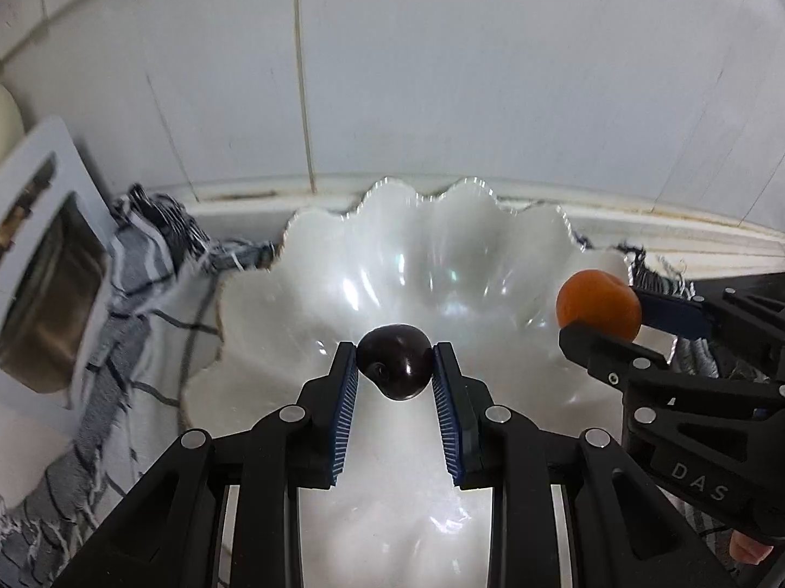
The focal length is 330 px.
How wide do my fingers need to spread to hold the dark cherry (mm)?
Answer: 28 mm
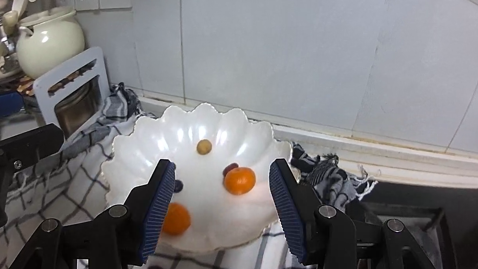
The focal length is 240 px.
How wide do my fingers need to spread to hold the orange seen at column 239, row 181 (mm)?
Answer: 48 mm
